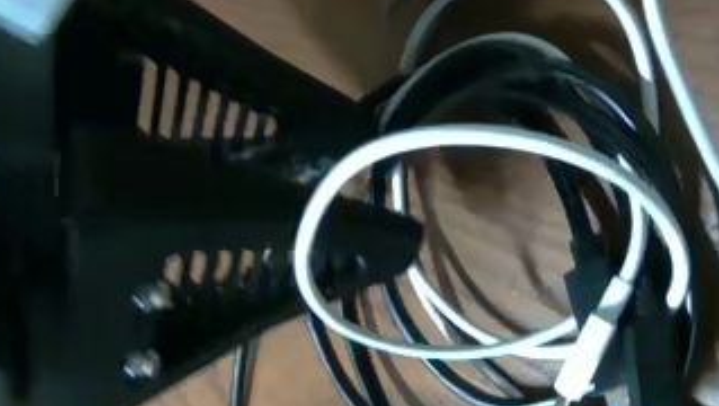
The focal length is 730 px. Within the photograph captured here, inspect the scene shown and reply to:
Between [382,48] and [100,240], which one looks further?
[382,48]

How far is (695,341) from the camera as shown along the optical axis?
0.451ft

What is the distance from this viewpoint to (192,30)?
15.4cm

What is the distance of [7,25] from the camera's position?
103mm

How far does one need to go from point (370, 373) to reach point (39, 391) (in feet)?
0.349

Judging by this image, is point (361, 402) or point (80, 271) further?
point (361, 402)

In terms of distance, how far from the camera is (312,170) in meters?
0.168

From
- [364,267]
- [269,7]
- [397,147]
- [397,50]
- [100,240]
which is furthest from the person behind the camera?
[269,7]

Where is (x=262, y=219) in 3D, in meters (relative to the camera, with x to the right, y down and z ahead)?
(-0.017, 0.003, 0.139)

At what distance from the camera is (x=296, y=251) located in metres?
0.148

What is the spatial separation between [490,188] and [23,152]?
3.97 inches

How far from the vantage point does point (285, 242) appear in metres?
0.145

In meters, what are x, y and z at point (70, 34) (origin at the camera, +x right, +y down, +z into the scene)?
(-0.051, -0.030, 0.144)

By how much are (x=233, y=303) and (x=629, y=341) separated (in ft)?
0.272

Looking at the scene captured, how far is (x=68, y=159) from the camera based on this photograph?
12.0 cm

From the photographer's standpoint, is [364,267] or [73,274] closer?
[73,274]

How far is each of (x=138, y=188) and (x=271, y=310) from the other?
4.9 centimetres

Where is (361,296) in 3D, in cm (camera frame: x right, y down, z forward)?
(0.1, 2.8, 22.0)

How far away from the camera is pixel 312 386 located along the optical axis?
9.60 inches

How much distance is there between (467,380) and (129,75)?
108mm

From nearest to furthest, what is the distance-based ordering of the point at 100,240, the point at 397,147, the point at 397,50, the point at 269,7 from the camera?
the point at 100,240 < the point at 397,147 < the point at 397,50 < the point at 269,7

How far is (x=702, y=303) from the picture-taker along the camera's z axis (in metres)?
0.138
